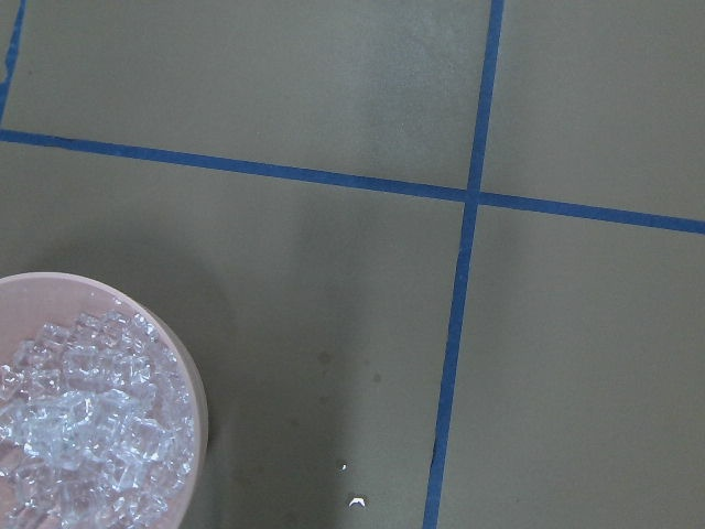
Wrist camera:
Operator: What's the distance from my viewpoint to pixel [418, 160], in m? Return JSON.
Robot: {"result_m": 0.41}
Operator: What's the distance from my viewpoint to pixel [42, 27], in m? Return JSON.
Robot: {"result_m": 0.44}
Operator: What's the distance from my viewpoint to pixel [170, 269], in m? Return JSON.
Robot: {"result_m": 0.40}
